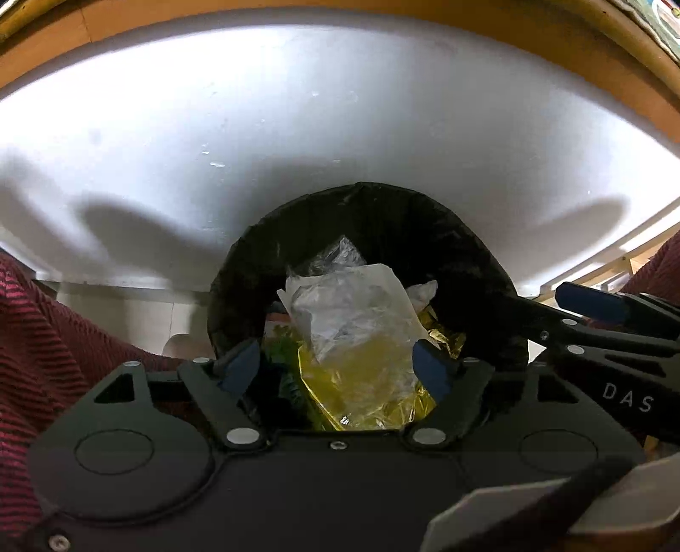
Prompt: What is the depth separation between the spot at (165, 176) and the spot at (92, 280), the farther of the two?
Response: Roughly 10 inches.

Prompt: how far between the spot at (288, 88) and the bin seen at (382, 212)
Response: Roughly 7 inches.

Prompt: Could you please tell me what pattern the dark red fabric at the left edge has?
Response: The dark red fabric has a striped, ribbed pattern.

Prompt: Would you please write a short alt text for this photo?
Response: A wrist or gripper camera looks down into a lined bin holding crumpled plastic and shiny wrappers.

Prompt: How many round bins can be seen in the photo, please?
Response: There is one round bin.

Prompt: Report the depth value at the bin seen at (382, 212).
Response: Roughly 13 inches.

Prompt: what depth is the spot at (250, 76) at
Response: Roughly 7 inches.

